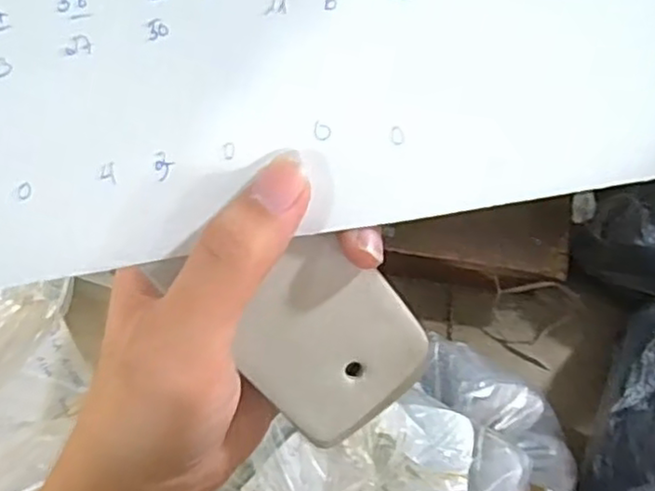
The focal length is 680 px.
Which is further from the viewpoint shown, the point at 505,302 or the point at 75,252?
the point at 505,302

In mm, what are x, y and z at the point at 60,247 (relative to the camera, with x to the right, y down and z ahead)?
(-76, 1, 187)

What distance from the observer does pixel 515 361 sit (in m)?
0.770

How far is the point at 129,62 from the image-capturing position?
17.9cm

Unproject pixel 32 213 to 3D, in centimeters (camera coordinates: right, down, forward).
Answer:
(-8.2, -0.9, 18.3)

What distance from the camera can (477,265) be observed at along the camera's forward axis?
0.703 m

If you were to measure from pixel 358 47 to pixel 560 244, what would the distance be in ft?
1.886

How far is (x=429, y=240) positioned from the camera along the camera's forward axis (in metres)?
0.702

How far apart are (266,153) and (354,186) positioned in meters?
0.027

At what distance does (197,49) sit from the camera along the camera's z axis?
182 millimetres

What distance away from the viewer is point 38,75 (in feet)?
0.575

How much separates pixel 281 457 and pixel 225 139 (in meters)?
0.350

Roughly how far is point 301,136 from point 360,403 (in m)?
0.089

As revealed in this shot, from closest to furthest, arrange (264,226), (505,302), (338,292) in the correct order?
(264,226), (338,292), (505,302)

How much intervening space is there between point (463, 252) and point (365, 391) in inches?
19.54

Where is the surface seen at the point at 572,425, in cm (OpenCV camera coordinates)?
(26.6, 19.8, 78.2)

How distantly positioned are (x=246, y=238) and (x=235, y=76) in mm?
46

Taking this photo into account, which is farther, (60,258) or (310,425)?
(310,425)

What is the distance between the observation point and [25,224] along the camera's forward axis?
183mm

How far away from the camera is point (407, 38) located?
7.39 inches

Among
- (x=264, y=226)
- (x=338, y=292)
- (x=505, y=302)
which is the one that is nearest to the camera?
(x=264, y=226)

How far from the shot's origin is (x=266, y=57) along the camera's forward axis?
0.609 ft
